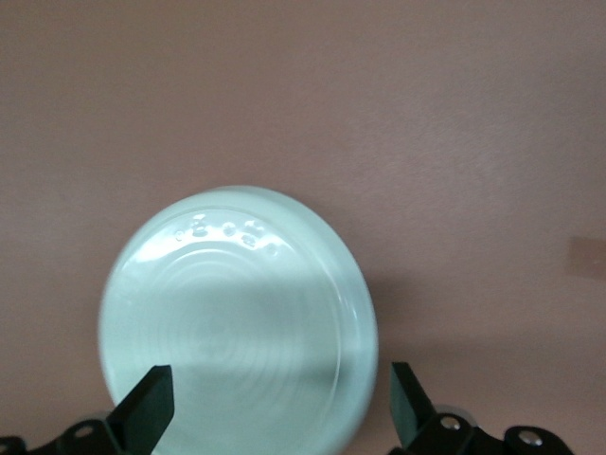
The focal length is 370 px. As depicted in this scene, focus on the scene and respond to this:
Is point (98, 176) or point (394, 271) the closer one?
point (394, 271)

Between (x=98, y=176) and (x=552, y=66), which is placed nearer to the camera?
(x=552, y=66)

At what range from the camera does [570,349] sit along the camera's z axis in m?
0.222

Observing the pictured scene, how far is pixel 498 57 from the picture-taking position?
22.5cm

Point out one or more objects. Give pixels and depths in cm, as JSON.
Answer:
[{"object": "green plate", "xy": [238, 312], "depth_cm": 21.9}]

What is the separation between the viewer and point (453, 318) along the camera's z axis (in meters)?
0.230

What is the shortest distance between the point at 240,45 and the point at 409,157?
0.446ft

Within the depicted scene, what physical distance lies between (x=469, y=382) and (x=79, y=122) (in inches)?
12.55

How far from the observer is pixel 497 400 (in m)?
0.227

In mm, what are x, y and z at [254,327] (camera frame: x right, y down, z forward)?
(-31, 57, 218)

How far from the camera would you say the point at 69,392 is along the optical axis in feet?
0.868

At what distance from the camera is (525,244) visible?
0.225 meters

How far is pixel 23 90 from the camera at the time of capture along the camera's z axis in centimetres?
26.7

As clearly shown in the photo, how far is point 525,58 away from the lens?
0.223 meters

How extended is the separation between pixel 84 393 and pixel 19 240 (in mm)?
122

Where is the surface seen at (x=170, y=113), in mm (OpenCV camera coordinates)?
(-93, -82, 252)

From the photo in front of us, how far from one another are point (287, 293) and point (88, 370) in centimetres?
16.6

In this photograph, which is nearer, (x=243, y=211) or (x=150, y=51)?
(x=243, y=211)
